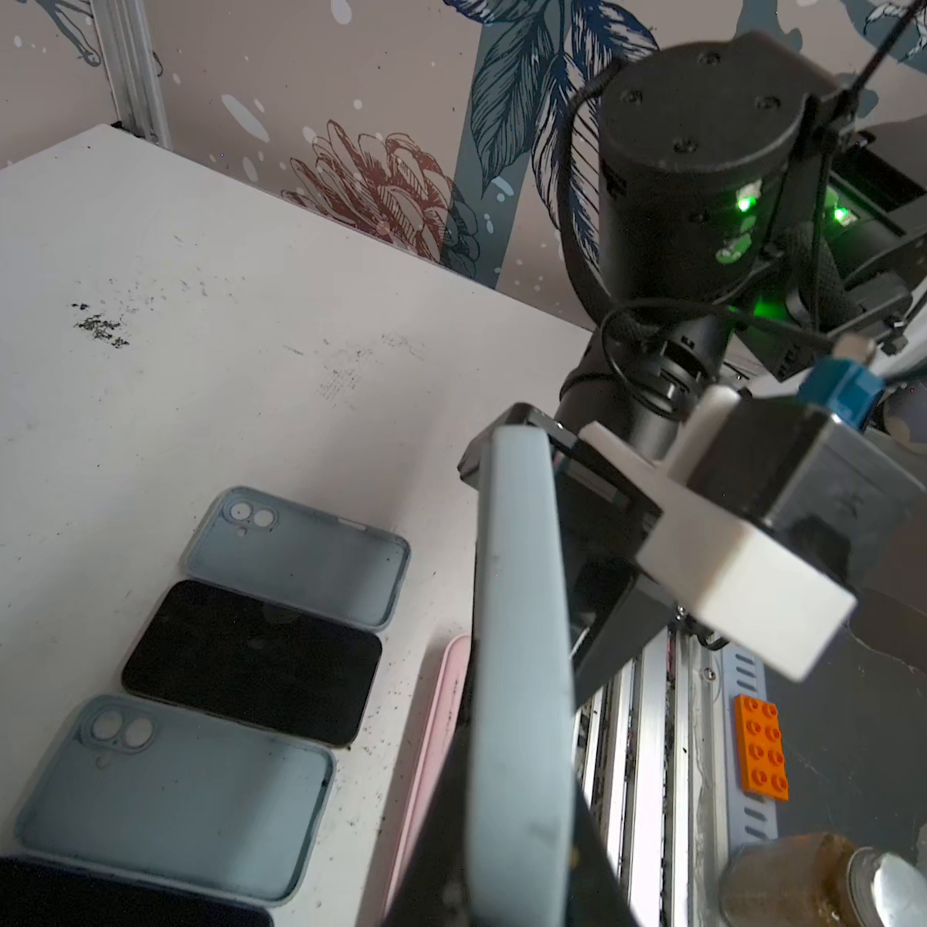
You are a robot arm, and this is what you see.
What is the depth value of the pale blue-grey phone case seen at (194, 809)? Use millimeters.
294
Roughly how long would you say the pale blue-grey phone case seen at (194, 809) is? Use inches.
5.9
